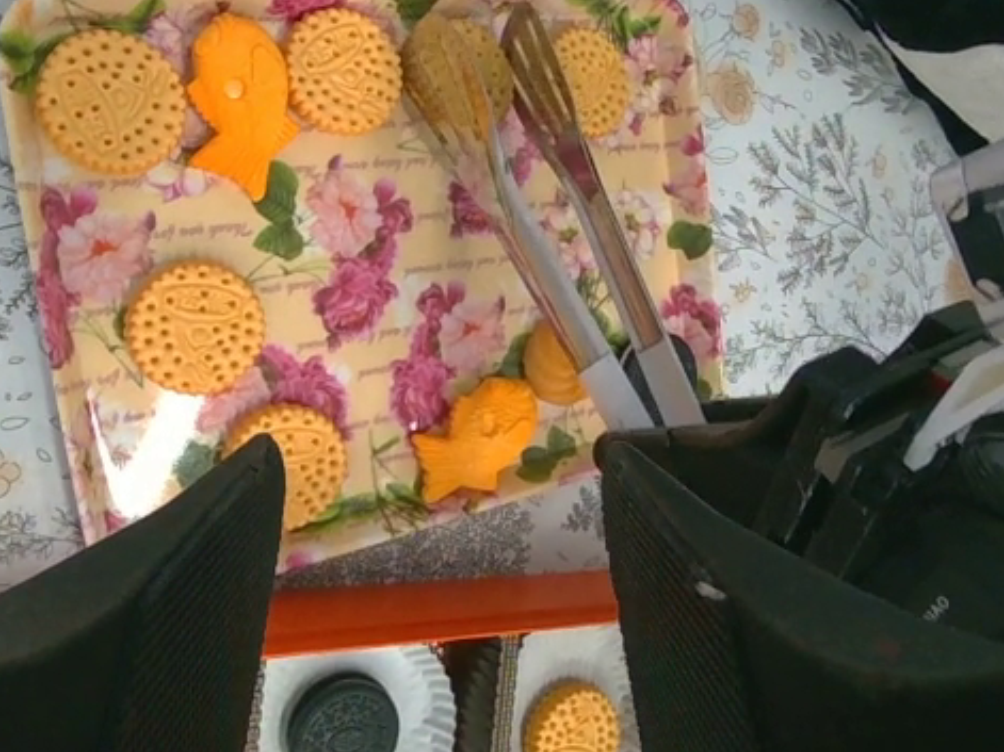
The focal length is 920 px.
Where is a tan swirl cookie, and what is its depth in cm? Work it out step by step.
Position in the image: (105, 92)
Opposite edges: (92, 168), (129, 37)
Size in pixels = sqrt((129 - 92)^2 + (168 - 37)^2) = 136 px
Actual size: about 4.6 cm
Depth = focal length * actual size / size in pixels = 920 * 4.6 / 136 = 31.1 cm
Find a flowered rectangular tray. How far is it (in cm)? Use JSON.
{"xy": [363, 248], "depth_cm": 36.4}
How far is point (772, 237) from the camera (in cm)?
48.3
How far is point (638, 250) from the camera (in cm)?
43.4
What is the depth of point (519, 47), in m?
0.36
